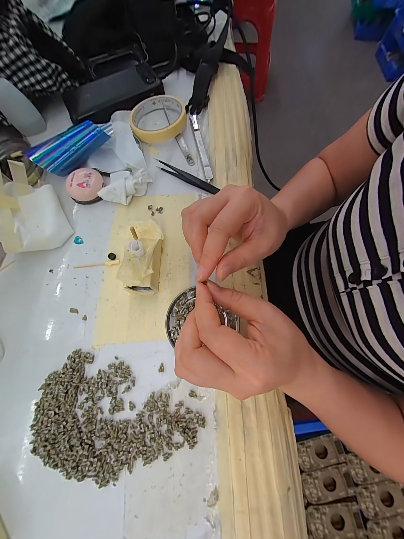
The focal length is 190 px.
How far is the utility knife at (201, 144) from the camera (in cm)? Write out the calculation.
Opposite edges: (192, 114), (210, 180)
Real span parallel to the image plane ≈ 10.4 cm
Span in pixels = √((210 − 192)² + (180 − 114)²) = 68 px
Distance from the camera = focal length × real span / span in pixels = 190 × 10.4 / 68 = 29.1 cm
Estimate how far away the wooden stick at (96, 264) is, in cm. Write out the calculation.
Opposite edges: (73, 268), (120, 261)
Real span parallel to the image plane ≈ 6.0 cm
Span in pixels = √((120 − 73)² + (268 − 261)²) = 48 px
Distance from the camera = focal length × real span / span in pixels = 190 × 6.0 / 48 = 23.8 cm
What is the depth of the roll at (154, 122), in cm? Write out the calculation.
Opposite edges: (129, 120), (187, 120)
Real span parallel to the image plane ≈ 9.1 cm
Span in pixels = 187 − 129 = 58 px
Distance from the camera = focal length × real span / span in pixels = 190 × 9.1 / 58 = 29.8 cm
